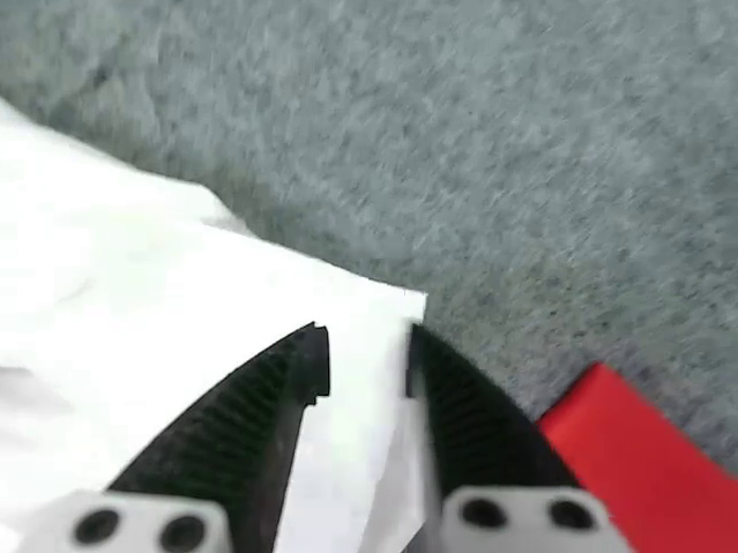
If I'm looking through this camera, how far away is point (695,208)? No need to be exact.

Maybe 178 mm.

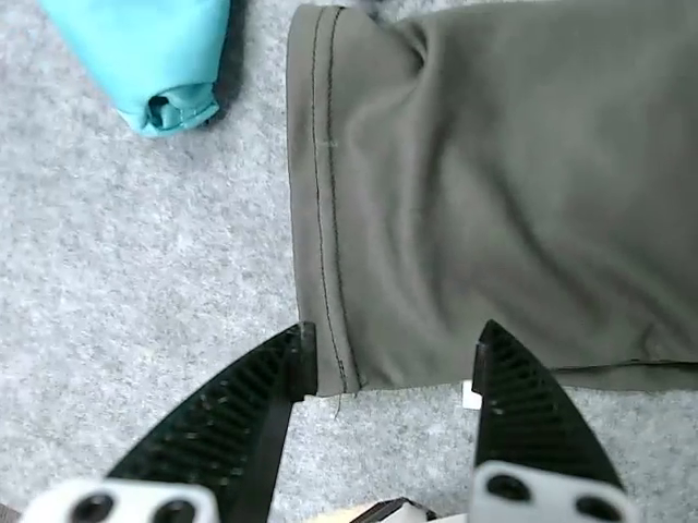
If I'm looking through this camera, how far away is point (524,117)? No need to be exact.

Maybe 200 mm.

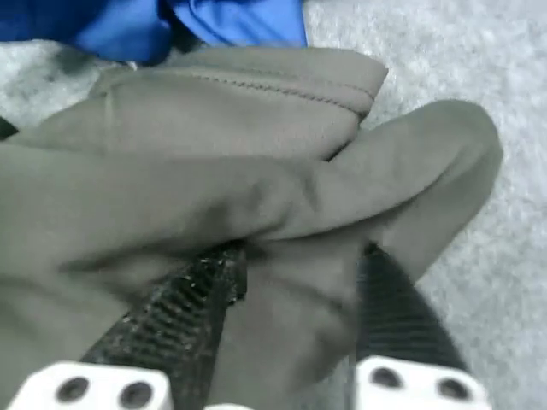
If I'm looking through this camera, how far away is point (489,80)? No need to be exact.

Maybe 153 mm.

